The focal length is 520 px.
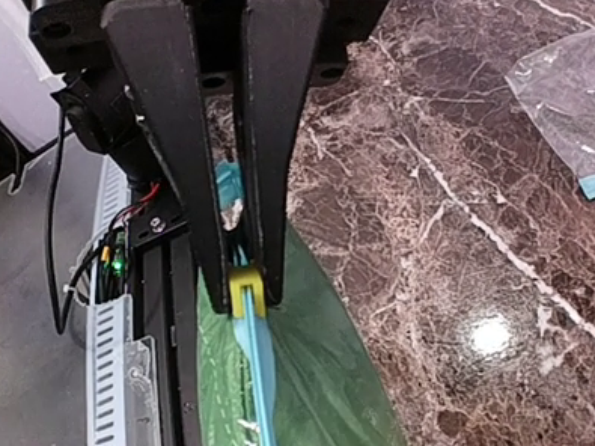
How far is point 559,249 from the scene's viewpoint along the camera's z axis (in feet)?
0.99

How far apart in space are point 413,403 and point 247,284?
19.6 cm

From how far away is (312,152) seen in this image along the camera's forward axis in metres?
0.45

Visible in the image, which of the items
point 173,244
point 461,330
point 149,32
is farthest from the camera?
point 173,244

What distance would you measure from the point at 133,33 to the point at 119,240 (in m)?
0.40

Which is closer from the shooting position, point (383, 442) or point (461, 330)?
point (383, 442)

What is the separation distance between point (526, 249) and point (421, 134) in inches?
5.49

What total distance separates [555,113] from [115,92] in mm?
348

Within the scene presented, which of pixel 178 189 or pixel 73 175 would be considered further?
pixel 73 175

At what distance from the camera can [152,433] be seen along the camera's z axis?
32.6 cm

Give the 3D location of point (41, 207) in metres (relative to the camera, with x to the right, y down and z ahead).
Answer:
(-0.316, -0.025, 0.587)

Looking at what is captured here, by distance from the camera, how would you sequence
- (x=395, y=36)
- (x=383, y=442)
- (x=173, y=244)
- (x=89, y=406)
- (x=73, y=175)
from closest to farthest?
(x=383, y=442)
(x=89, y=406)
(x=173, y=244)
(x=395, y=36)
(x=73, y=175)

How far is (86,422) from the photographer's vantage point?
35.5 centimetres

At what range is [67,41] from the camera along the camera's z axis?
4.61 inches

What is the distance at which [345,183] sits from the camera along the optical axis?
16.06 inches

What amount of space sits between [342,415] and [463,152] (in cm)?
29.5

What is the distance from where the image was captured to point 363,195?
1.287ft

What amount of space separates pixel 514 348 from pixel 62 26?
0.27m

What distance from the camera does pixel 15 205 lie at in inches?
24.44

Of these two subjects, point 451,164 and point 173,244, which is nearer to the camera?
point 451,164

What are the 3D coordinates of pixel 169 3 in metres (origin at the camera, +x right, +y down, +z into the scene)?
(-0.028, -0.050, 0.107)

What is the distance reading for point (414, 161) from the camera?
15.47 inches

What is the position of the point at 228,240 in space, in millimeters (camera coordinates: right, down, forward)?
(-17, 4, 130)
